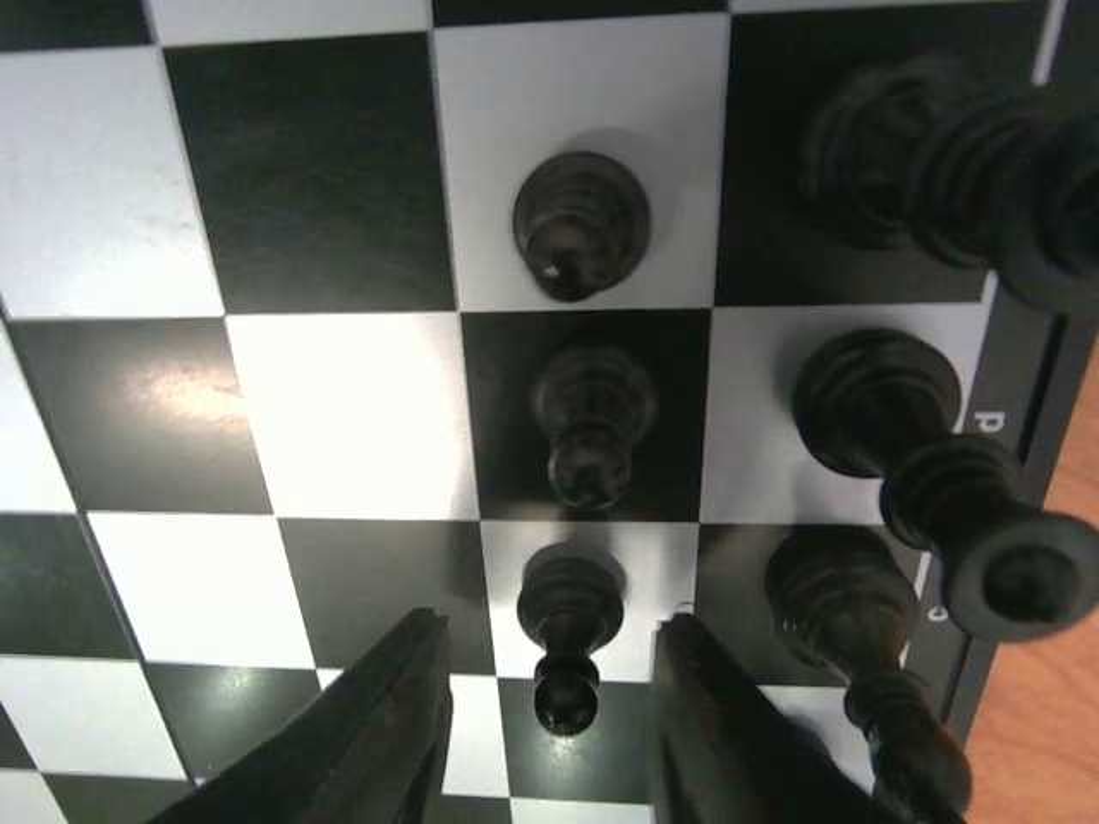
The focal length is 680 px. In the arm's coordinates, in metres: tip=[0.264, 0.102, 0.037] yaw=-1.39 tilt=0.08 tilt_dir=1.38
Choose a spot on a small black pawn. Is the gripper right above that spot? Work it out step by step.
Small black pawn: pixel (570, 599)
Going straight down, the gripper lands at: (557, 649)
Error right in the image ~ 0.001 m
Error up in the image ~ 0.007 m
Image right, in the arm's axes = (cos(yaw), sin(yaw)) = (cos(-1.39), sin(-1.39)) = (0.180, -0.984)
Image up, in the arm's axes = (-sin(yaw), cos(yaw)) = (0.984, 0.180)
Move = error right * image right + error up * image up = 0.001 * (0.180, -0.984) + 0.007 * (0.984, 0.180) = (0.007, 0.000) m
Goal = tip + move = (0.264, 0.102) + (0.007, 0.000) = (0.271, 0.102) m
Distance to move = sqrt(0.007**2 + 0.000**2) = 0.007 m
Lined up (within 0.02 m)? 0.007 < 0.02, so yes
